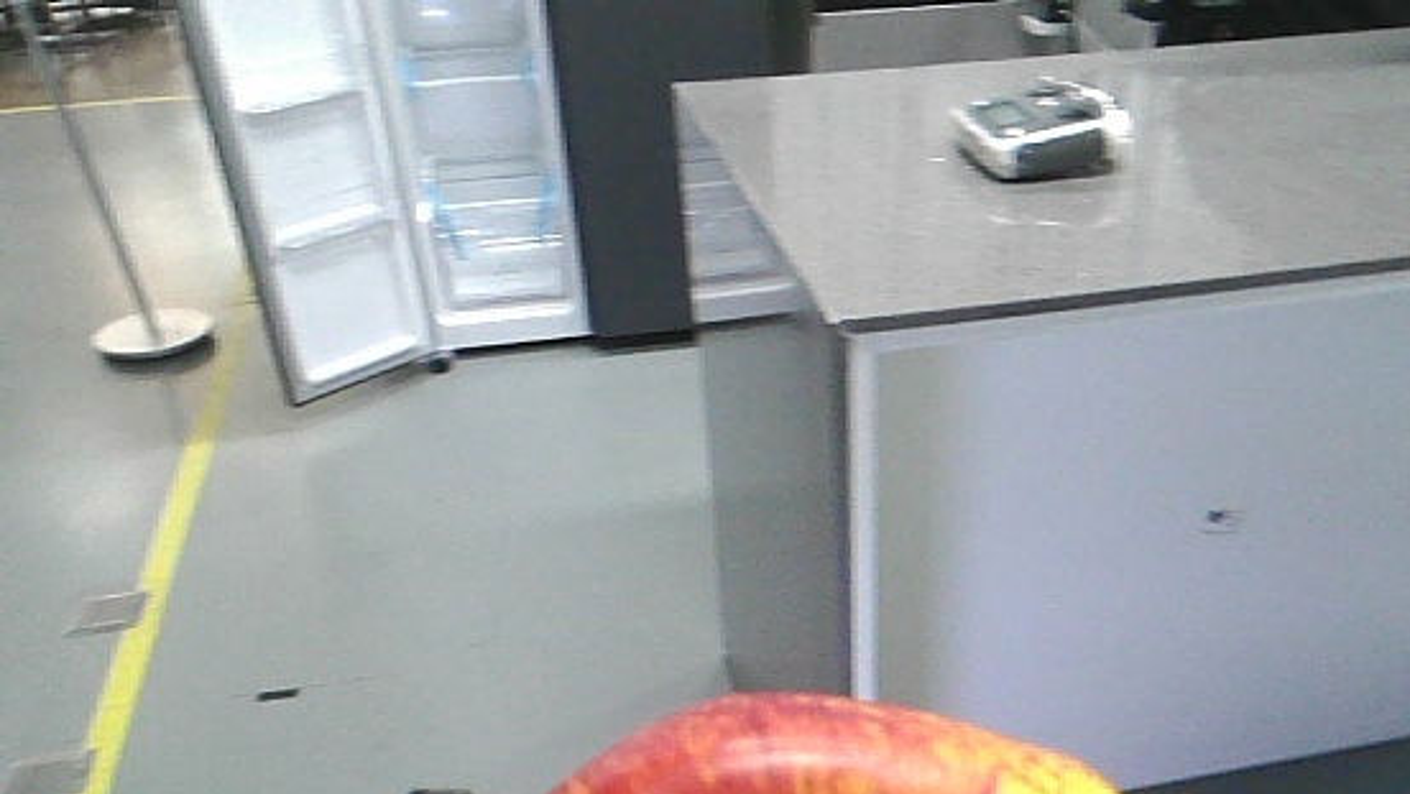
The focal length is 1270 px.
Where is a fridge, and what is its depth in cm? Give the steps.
Location: (389, 128)
Opposite edges: (234, 204), (559, 123)
Size in the image = sqrt((559 - 234)**2 + (204 - 123)**2) = 335 px
Real size ~ 75.0 cm
Distance = focal length * real size / size in the image = 1270 * 75.0 / 335 = 284.3 cm
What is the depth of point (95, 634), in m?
2.24
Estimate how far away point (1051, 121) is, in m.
1.28
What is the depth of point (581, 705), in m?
2.04
